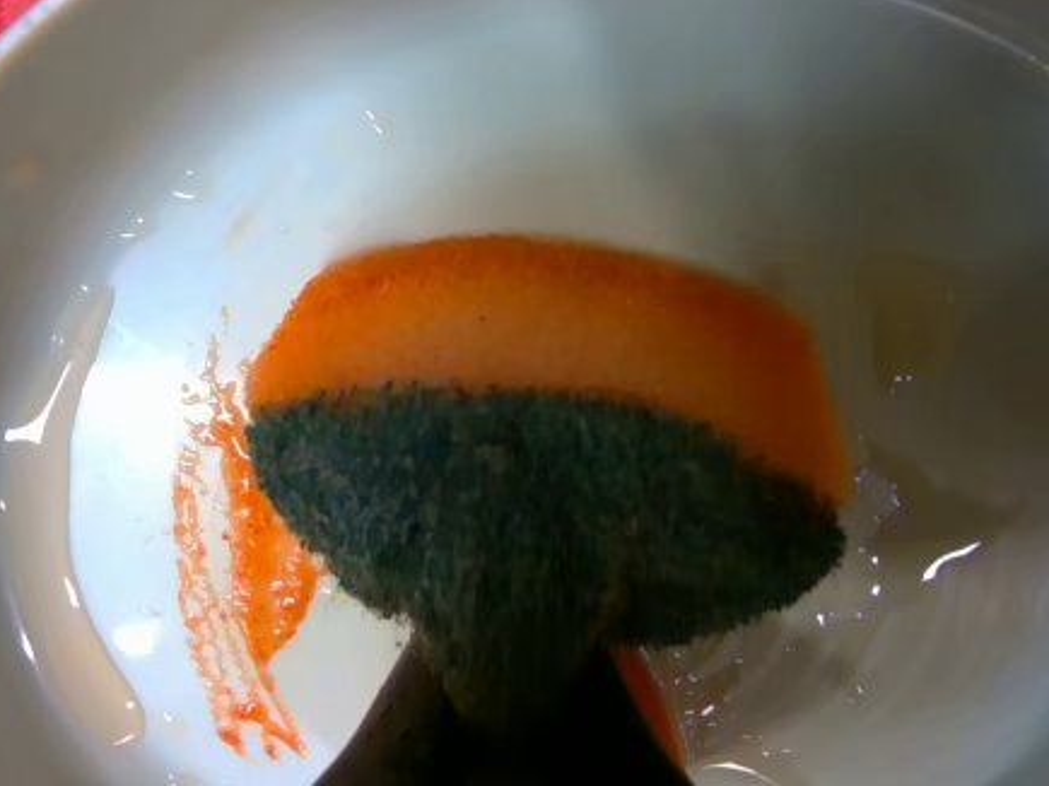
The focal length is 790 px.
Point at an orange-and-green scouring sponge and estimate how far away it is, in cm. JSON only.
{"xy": [546, 432], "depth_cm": 7.2}
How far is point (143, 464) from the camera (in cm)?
10.2
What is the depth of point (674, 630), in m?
0.079
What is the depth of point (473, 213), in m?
0.085
